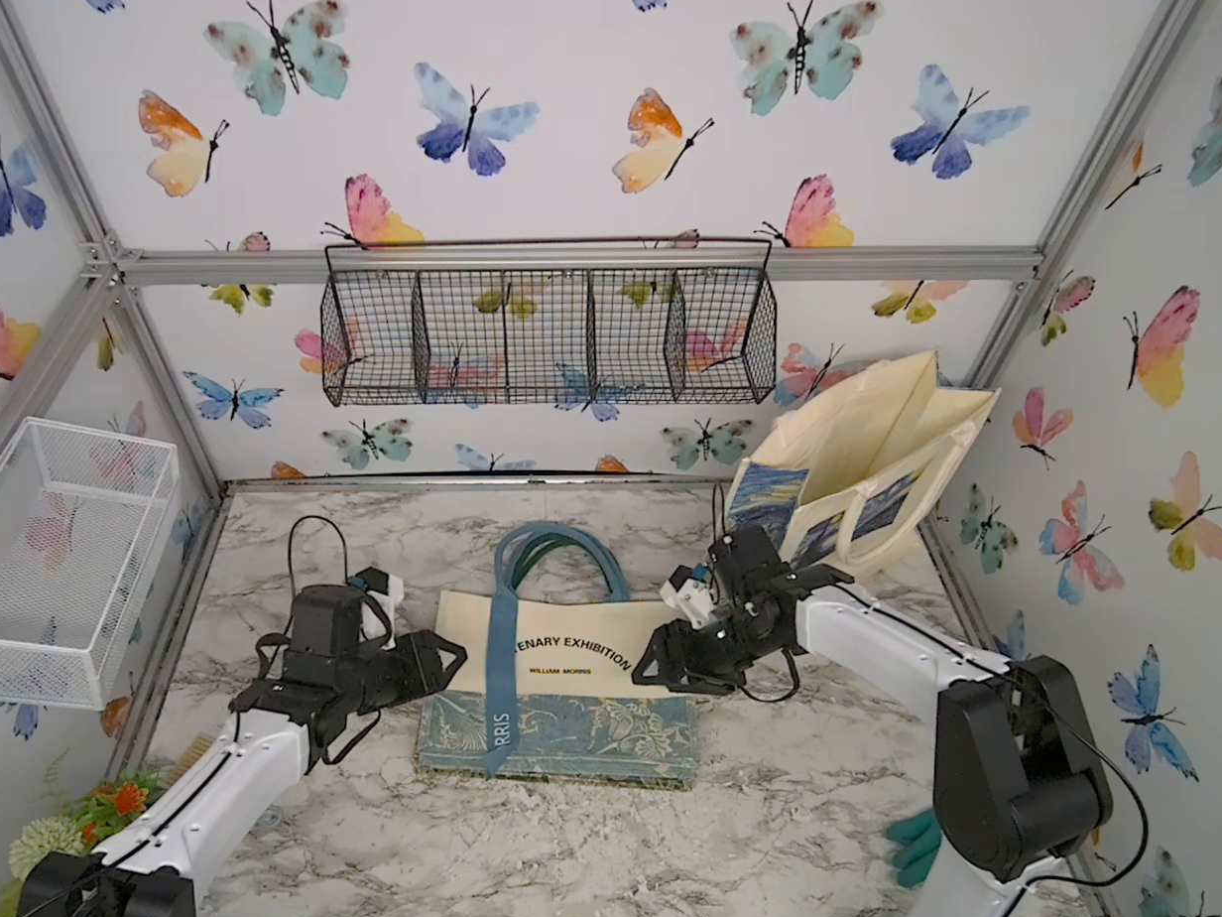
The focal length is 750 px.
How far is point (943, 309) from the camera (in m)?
1.027
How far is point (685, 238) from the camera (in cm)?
96.2
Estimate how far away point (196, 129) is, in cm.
85.2
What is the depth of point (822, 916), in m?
0.823
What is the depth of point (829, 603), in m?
0.650
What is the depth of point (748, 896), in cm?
83.9
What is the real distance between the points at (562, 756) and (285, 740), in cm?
41.0
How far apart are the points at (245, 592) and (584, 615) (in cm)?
50.0
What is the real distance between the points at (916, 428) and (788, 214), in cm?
32.9
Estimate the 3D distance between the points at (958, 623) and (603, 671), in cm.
52.5
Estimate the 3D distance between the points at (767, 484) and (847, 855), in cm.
44.0
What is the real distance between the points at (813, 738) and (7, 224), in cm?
111.1
